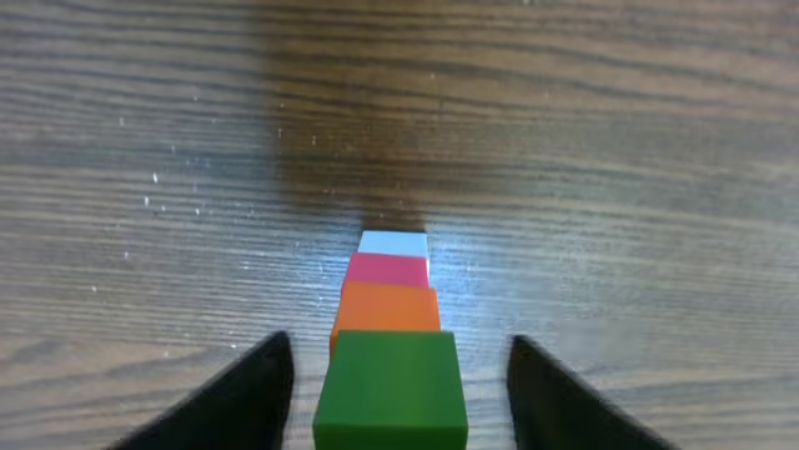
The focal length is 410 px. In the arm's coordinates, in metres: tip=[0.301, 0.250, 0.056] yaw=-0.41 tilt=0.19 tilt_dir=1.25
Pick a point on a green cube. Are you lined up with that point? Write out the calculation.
Green cube: at (390, 380)
Where the gripper would land: (404, 250)
Gap right in the image ~ -0.002 m
Gap up in the image ~ 0.009 m, after correcting for the viewing angle (in raw pixels, the point is below the landing spot)
Image right, in the arm's axes = (cos(yaw), sin(yaw)) = (cos(-0.41), sin(-0.41)) = (0.917, -0.399)
Image up, in the arm's axes = (-sin(yaw), cos(yaw)) = (0.399, 0.917)
Move = gap right * image right + gap up * image up = -0.002 * (0.917, -0.399) + 0.009 * (0.399, 0.917) = (0.002, 0.009) m
Target = tip + move = (0.301, 0.250) + (0.002, 0.009) = (0.303, 0.259) m
Distance to move = sqrt(0.002**2 + 0.009**2) = 0.009 m
Lined up (within 0.02 m)? 0.009 < 0.02, so yes
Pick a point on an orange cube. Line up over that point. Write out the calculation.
Orange cube: at (390, 308)
Where the gripper would land: (404, 250)
Gap right in the image ~ -0.002 m
Gap up in the image ~ 0.008 m, after correcting for the viewing angle (in raw pixels, the point is below the landing spot)
Image right, in the arm's axes = (cos(yaw), sin(yaw)) = (cos(-0.41), sin(-0.41)) = (0.917, -0.399)
Image up, in the arm's axes = (-sin(yaw), cos(yaw)) = (0.399, 0.917)
Move = gap right * image right + gap up * image up = -0.002 * (0.917, -0.399) + 0.008 * (0.399, 0.917) = (0.001, 0.008) m
Target = tip + move = (0.301, 0.250) + (0.001, 0.008) = (0.302, 0.258) m
Distance to move = sqrt(0.001**2 + 0.008**2) = 0.008 m
Lined up before the move (within 0.02 m)? 0.008 < 0.02, so yes
